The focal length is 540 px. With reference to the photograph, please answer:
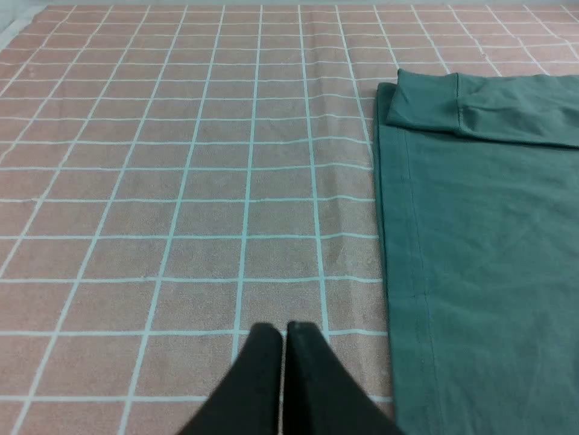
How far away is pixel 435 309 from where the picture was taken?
304 mm

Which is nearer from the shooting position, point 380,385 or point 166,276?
point 380,385

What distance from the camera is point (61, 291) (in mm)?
312

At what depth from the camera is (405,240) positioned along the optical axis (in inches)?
13.71

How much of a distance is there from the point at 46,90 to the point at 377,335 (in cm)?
40.3

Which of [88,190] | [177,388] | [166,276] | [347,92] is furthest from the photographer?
[347,92]

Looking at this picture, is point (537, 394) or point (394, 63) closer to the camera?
point (537, 394)

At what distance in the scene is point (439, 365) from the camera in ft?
0.900

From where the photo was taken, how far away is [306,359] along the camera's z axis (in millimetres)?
96

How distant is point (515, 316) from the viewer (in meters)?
0.301

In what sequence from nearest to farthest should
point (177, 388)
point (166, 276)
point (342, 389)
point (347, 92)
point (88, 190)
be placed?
1. point (342, 389)
2. point (177, 388)
3. point (166, 276)
4. point (88, 190)
5. point (347, 92)

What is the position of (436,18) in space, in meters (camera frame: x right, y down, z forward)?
(0.180, -0.244, 0.680)

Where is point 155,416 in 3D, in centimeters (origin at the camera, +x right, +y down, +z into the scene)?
(-6.2, 9.2, 25.1)

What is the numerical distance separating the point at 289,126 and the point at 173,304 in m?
0.214

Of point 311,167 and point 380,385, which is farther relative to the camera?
point 311,167

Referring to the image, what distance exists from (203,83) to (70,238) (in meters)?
0.243

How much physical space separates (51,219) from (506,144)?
0.344 metres

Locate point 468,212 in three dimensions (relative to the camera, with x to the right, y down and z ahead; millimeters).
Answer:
(120, -3, 371)

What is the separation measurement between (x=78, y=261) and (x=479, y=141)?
12.39 inches

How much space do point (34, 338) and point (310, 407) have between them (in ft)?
0.816

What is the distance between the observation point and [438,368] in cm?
27.3

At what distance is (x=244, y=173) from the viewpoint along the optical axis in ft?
1.345

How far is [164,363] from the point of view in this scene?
27.4 cm
